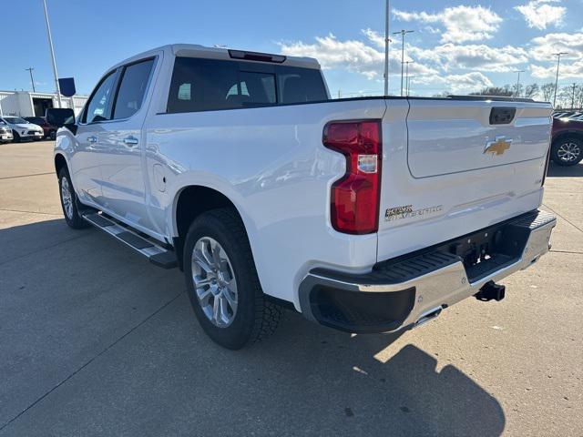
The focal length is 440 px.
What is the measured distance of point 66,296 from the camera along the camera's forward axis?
3.98 meters

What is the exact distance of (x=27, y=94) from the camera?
5084 cm

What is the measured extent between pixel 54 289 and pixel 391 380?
3213 millimetres

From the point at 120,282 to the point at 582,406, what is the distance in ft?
12.4

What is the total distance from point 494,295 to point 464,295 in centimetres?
34

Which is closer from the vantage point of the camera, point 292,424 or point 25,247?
point 292,424

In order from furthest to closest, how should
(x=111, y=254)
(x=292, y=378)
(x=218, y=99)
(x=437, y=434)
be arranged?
(x=111, y=254) → (x=218, y=99) → (x=292, y=378) → (x=437, y=434)

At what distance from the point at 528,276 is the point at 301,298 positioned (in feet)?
9.92

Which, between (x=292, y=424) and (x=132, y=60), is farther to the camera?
(x=132, y=60)

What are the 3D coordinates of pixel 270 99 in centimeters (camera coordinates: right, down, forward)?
(-20, -112, 414)

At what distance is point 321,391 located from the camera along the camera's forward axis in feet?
8.45

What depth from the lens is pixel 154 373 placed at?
2775 mm

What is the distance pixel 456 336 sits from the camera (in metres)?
3.14

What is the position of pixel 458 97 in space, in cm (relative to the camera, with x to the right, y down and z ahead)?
(104, -75, 272)

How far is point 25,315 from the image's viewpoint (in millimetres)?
3629

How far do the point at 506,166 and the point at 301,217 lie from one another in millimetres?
1424

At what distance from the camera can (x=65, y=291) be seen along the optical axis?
13.4ft

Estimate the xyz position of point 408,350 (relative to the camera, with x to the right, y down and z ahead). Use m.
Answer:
(0.79, 0.90, 2.97)

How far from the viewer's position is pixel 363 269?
203cm

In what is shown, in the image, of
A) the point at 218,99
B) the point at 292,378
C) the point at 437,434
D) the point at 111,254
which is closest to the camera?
the point at 437,434

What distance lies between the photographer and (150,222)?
3.75 metres

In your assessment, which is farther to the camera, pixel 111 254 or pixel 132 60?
pixel 111 254

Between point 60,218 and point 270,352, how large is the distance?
220 inches
